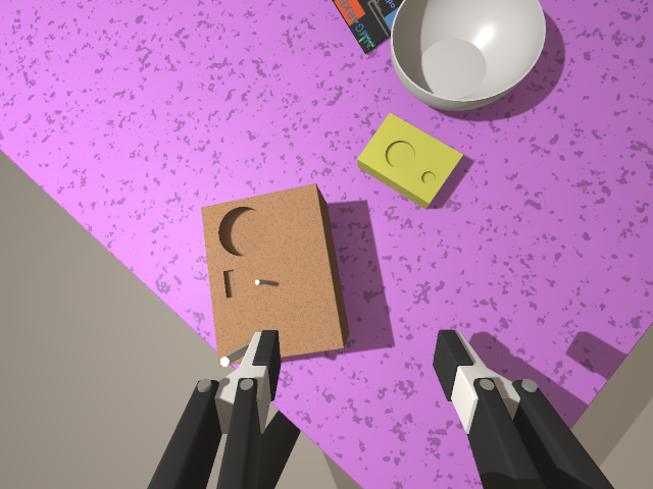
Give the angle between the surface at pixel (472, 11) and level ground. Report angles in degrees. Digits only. 49
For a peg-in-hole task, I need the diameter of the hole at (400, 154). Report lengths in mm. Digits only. 31
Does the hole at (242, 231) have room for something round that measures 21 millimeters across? yes
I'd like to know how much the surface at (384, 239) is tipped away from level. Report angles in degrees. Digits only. 0
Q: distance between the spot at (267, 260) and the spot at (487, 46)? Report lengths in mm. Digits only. 338
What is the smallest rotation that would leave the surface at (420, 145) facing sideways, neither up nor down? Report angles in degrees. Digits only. 90
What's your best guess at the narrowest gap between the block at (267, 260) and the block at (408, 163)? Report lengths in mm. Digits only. 55
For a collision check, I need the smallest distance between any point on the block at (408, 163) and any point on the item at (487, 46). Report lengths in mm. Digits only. 24
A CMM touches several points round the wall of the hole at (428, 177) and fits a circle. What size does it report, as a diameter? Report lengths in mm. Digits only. 14
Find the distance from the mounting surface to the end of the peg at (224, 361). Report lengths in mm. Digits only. 43
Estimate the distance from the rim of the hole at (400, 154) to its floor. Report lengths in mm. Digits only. 4
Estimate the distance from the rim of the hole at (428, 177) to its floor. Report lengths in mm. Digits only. 4
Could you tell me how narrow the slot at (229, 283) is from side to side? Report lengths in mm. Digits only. 10
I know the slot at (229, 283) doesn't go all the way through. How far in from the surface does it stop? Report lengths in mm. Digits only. 6
